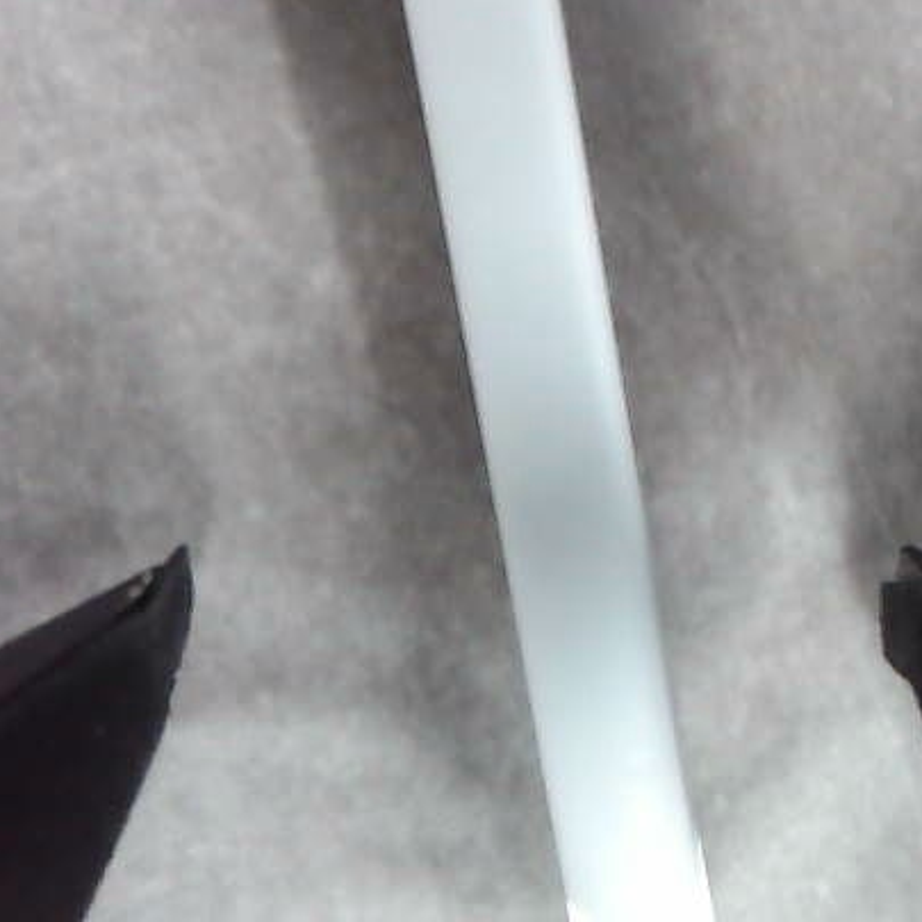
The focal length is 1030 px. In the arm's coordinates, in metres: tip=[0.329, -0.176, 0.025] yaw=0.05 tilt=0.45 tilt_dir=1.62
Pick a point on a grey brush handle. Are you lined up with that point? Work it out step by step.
Grey brush handle: pixel (540, 424)
Going straight down, the gripper lands at: (545, 586)
Error right in the picture ≈ 0.000 m
Error up in the picture ≈ 0.021 m
Picture right, in the arm's axes = (cos(yaw), sin(yaw)) = (cos(0.05), sin(0.05)) = (0.999, 0.050)
Picture up, in the arm's axes = (-sin(yaw), cos(yaw)) = (-0.050, 0.999)
Move = error right × picture right + error up × picture up = 0.000 × (0.999, 0.050) + 0.021 × (-0.050, 0.999) = (-0.001, 0.021) m
New position = tip + move = (0.329, -0.176) + (-0.001, 0.021) = (0.328, -0.155) m
Distance to move = √((-0.001)² + 0.021²) = 0.021 m
Lined up (within 0.02 m)? 0.021 ≥ 0.02, so no
